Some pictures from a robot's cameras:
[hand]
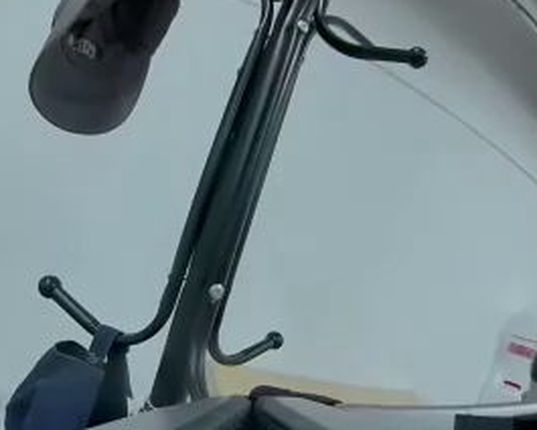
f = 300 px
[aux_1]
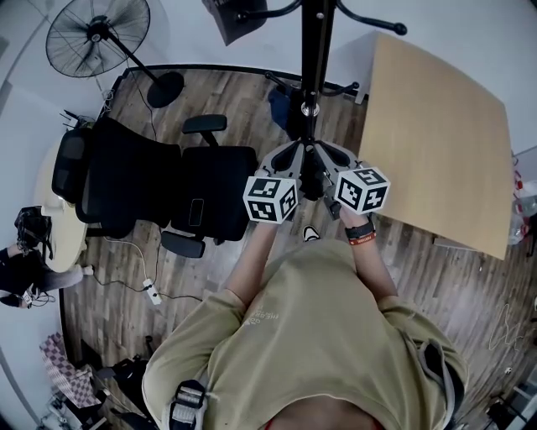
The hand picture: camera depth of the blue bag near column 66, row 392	0.20m
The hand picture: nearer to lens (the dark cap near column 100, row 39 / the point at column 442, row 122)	the dark cap near column 100, row 39
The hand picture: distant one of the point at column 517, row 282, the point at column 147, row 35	the point at column 517, row 282
